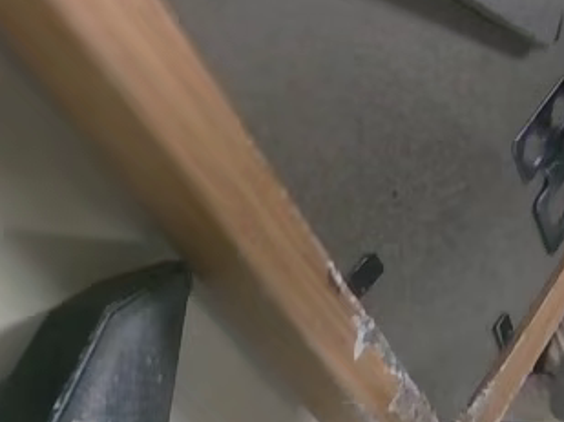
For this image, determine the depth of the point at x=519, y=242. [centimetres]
12.3 cm

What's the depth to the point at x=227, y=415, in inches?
4.4 in

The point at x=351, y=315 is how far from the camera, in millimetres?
104 mm

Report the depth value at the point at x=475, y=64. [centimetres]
12.1 cm

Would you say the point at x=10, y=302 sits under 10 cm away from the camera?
yes

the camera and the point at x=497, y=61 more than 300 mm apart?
no

